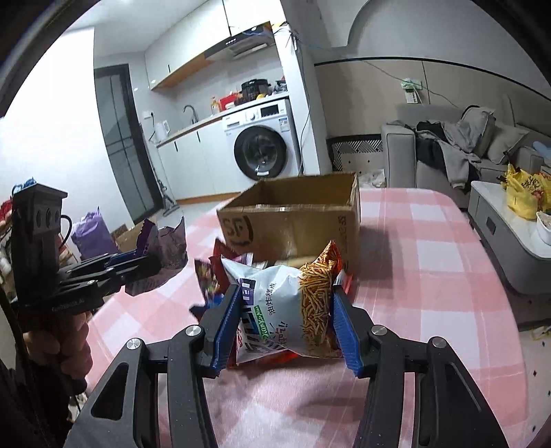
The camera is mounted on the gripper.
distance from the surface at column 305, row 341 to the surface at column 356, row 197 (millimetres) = 245
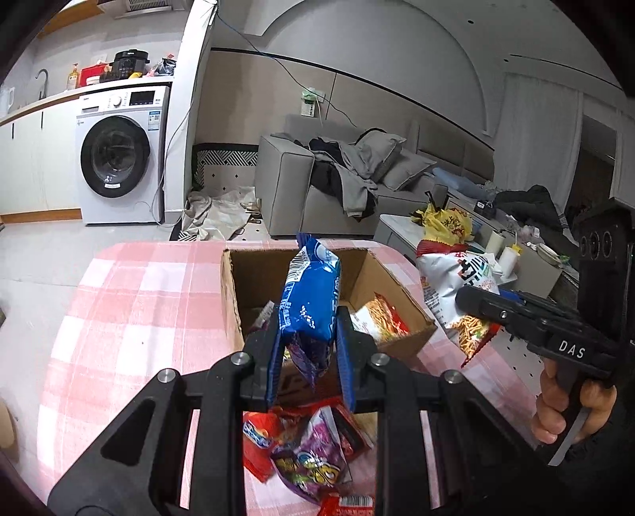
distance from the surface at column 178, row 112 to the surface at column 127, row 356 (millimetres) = 1886
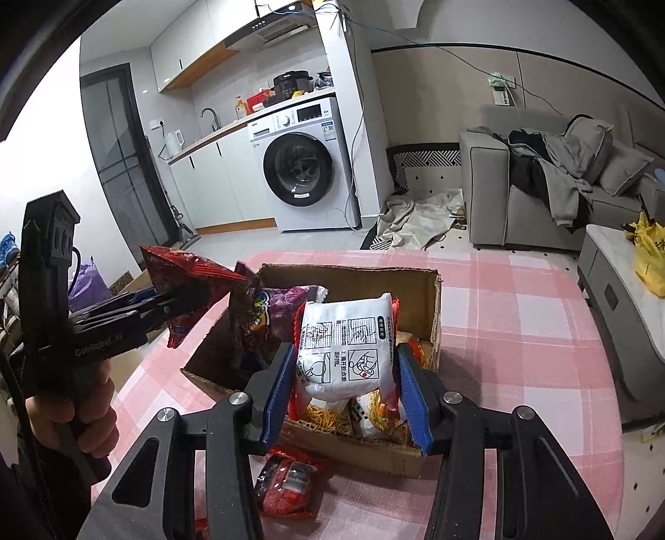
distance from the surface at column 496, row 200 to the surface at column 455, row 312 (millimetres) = 1210
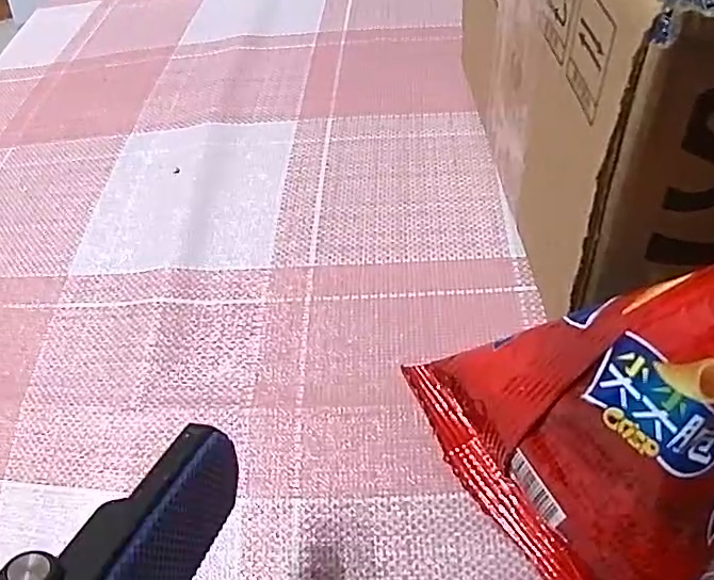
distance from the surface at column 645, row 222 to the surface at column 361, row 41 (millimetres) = 254
